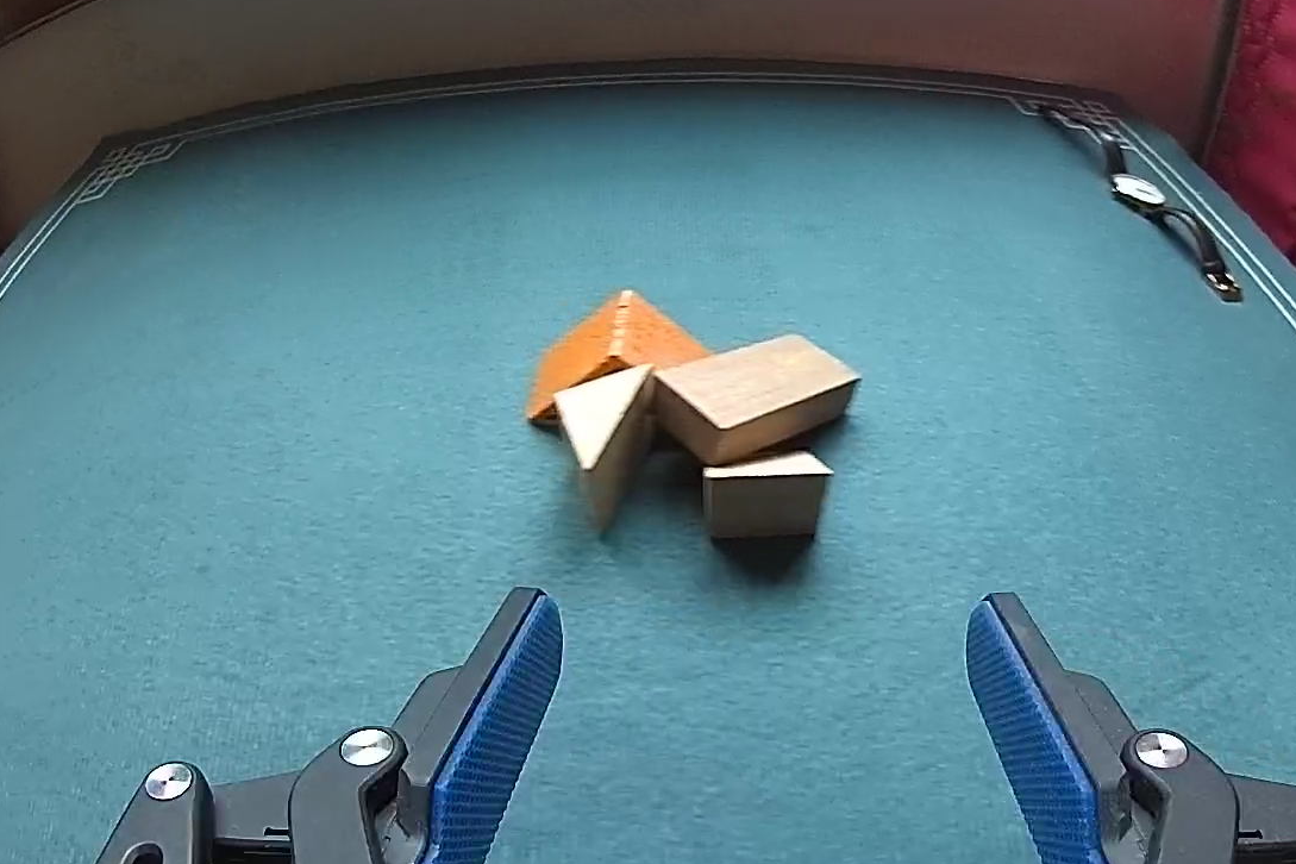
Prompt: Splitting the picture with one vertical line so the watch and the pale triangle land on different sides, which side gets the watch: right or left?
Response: right

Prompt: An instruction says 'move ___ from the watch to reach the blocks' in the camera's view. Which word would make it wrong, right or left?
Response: right

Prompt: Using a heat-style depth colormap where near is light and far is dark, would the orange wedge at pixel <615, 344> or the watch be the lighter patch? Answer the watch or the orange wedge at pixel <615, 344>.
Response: the orange wedge

